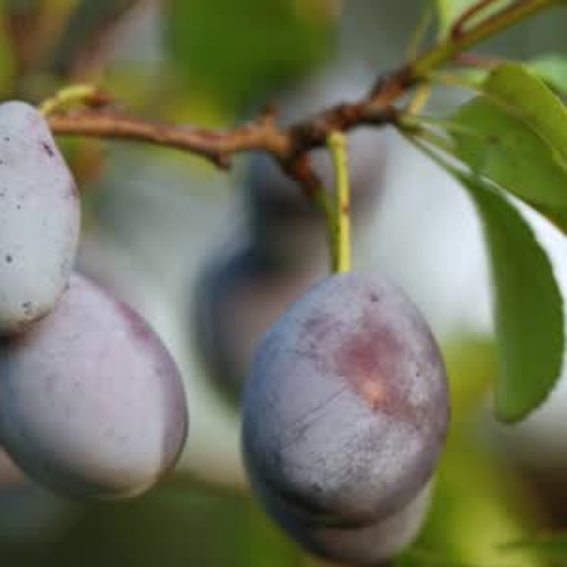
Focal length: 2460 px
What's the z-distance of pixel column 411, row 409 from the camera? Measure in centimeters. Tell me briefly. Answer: 39.6 cm, roughly.
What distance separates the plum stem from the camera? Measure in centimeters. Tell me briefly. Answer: I'd estimate 42.7 cm.
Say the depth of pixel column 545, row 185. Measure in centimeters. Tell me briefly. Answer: Roughly 40.4 cm.
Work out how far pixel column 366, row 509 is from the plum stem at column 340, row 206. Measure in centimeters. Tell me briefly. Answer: About 5.9 cm.
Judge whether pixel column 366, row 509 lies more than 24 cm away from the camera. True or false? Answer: true
